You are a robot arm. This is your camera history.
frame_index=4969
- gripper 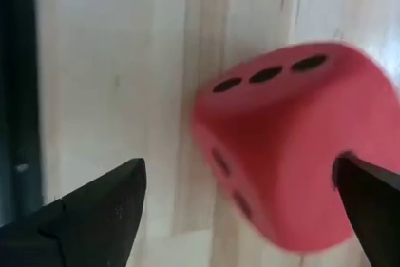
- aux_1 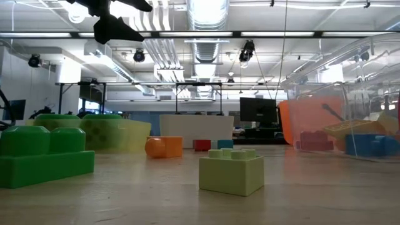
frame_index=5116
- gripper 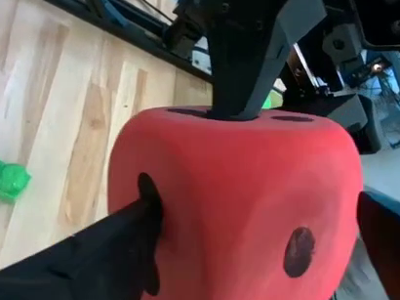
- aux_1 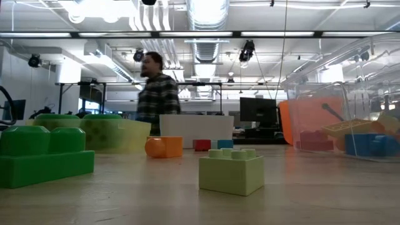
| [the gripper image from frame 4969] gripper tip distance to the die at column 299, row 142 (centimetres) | 2.4 |
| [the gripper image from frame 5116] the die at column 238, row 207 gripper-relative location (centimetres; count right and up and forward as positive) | -1.0, 1.3, -2.1 |
